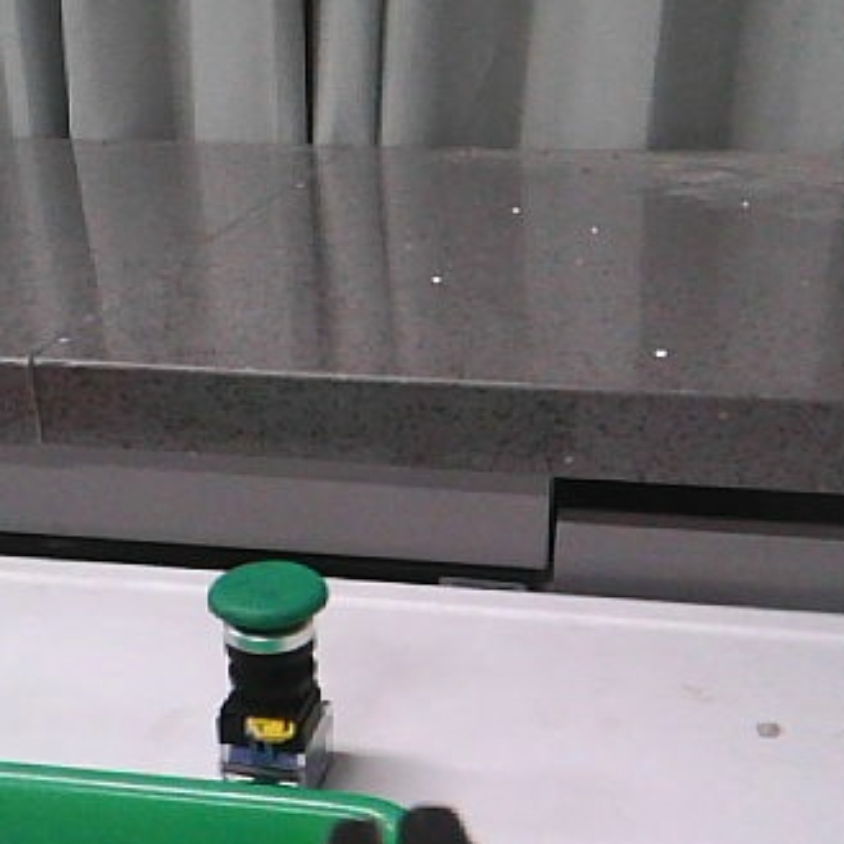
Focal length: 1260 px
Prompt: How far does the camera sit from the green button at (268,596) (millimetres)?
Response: 395mm

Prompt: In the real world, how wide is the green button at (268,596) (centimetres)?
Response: 3.7cm

